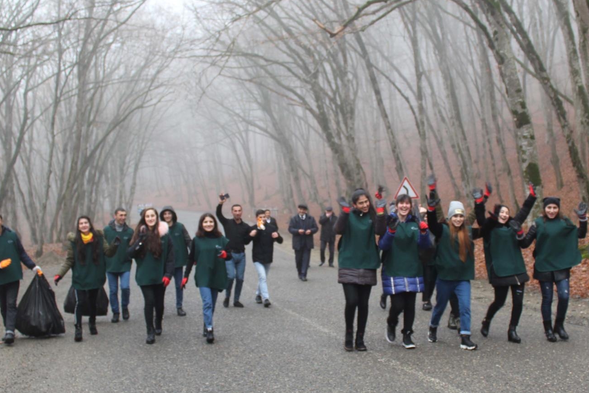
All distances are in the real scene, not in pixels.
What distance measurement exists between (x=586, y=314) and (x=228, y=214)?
49407 mm

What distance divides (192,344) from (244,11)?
16723mm

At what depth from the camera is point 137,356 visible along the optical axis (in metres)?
7.46

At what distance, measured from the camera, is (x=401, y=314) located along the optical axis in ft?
30.7

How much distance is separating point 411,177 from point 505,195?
1255cm

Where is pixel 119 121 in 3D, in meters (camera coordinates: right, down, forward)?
(-7.55, -3.26, 26.94)

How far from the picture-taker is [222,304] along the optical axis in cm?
1115

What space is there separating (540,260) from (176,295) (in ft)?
20.9

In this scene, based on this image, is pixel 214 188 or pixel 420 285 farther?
pixel 214 188

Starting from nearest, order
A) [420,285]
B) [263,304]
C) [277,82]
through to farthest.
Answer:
[420,285] → [263,304] → [277,82]

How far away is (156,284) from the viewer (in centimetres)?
821

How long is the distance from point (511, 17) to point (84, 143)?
20.2 m

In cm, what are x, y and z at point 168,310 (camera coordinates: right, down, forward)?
(-220, 201, 1084)

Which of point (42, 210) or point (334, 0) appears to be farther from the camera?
point (42, 210)

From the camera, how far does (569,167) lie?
2770 cm

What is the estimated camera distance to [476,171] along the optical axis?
32270 mm

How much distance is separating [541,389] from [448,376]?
881mm

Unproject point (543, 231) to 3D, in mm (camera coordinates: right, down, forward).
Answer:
(2894, 404, 6962)

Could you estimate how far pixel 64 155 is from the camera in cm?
2873

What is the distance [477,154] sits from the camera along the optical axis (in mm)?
31903

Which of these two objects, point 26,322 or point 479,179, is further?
point 479,179

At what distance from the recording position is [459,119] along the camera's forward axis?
2165 centimetres

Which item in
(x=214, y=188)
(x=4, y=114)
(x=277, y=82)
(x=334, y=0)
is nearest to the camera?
(x=334, y=0)
